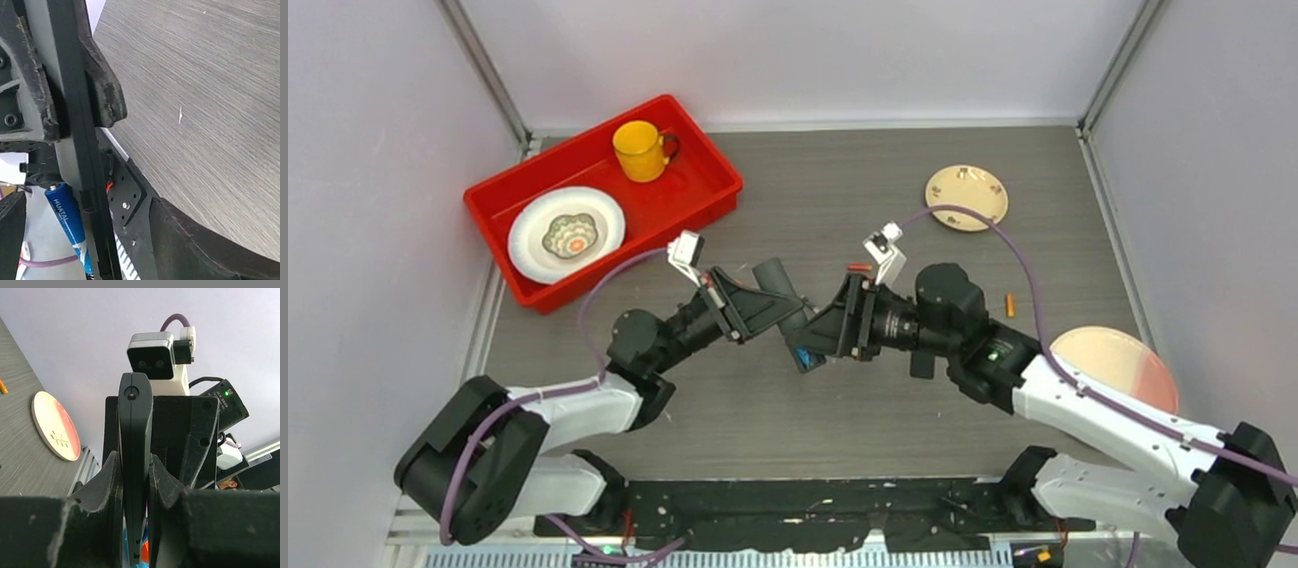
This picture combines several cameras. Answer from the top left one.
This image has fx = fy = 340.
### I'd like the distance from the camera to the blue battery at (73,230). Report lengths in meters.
Somewhere near 0.137 m.

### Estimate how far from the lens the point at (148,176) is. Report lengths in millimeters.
Maybe 463 mm.

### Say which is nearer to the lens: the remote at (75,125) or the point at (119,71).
The closer one is the remote at (75,125).

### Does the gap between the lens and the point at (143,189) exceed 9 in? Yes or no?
yes

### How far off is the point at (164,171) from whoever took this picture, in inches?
The camera is 17.3 in from the point at (164,171).

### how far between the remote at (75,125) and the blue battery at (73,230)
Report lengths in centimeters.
Around 5.0 cm.

